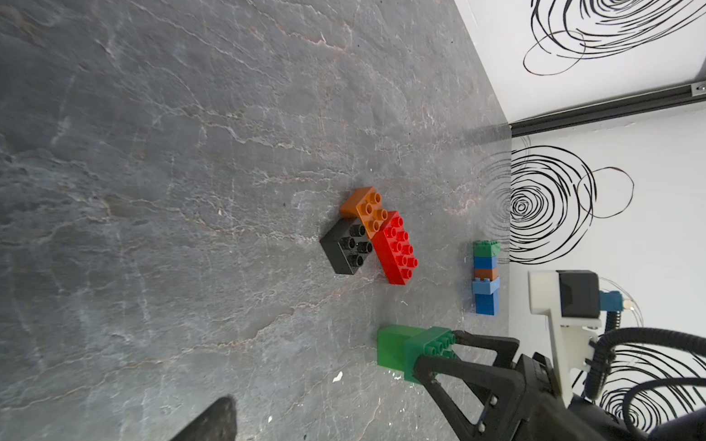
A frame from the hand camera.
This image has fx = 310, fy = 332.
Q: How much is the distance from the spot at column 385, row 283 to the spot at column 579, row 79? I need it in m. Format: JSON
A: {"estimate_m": 0.716}
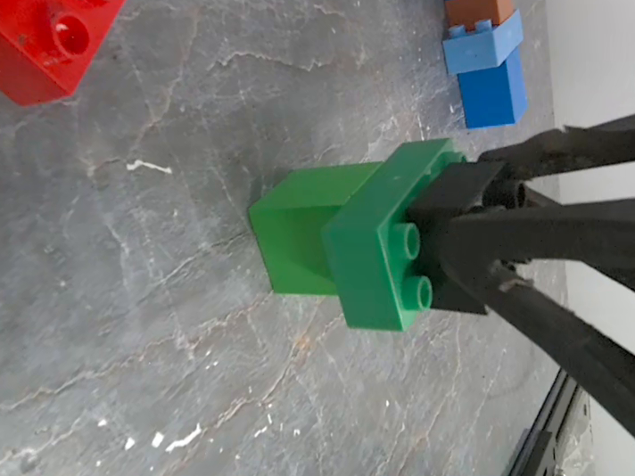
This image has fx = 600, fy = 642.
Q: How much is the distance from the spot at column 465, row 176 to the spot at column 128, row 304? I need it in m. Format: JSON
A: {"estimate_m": 0.100}
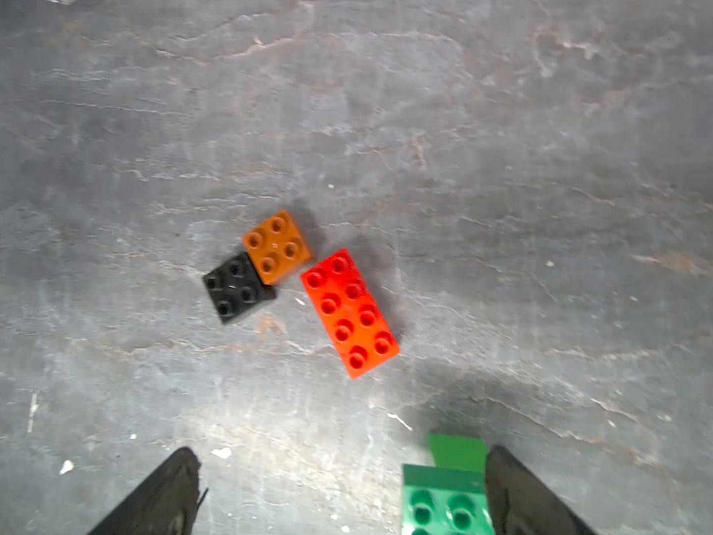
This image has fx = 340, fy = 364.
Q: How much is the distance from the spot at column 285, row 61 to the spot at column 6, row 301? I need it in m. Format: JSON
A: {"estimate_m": 0.260}
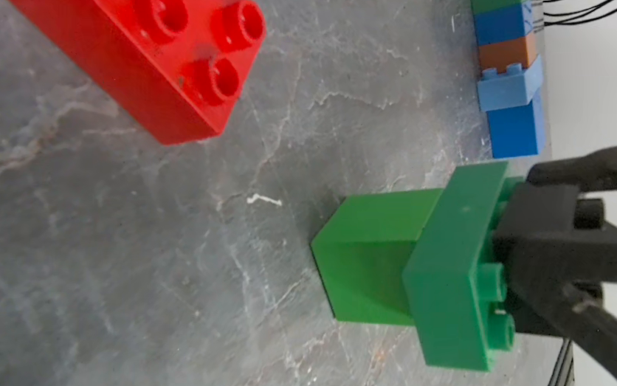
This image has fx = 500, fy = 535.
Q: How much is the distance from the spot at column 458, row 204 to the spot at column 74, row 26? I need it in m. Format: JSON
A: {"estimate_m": 0.109}
